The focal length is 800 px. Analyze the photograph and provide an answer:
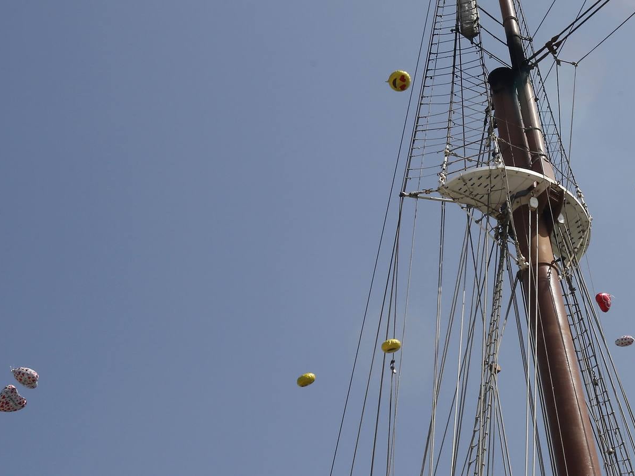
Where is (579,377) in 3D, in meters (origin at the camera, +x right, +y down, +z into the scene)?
(4.63, 2.47, 14.14)

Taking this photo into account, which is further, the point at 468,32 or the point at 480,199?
the point at 468,32

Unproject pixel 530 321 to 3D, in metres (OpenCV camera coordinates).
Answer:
(3.97, 1.55, 14.95)

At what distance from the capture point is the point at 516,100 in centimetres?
1955

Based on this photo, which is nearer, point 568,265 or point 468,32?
point 568,265

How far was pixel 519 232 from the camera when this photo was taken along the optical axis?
1688cm

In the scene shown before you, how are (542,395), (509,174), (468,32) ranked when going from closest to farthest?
(542,395) < (509,174) < (468,32)

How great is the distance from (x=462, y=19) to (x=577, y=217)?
7.73 metres

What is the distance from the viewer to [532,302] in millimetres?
15486

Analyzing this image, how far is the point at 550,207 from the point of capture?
16890mm

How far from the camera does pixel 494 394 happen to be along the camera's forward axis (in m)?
14.9

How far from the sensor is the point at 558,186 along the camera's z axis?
17121 millimetres

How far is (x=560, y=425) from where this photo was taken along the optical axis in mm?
13385

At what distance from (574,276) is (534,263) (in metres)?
1.69

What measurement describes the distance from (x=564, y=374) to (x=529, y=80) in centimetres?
904

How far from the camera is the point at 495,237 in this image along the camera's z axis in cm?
1734

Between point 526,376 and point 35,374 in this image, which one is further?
point 35,374

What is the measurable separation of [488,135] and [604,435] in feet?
24.9

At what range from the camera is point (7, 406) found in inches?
740

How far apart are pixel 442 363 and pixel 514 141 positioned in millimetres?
5550

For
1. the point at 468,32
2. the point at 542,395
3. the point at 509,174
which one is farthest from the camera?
the point at 468,32

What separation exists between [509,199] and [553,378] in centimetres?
390

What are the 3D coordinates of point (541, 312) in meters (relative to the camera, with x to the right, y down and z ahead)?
(4.24, 1.41, 15.15)
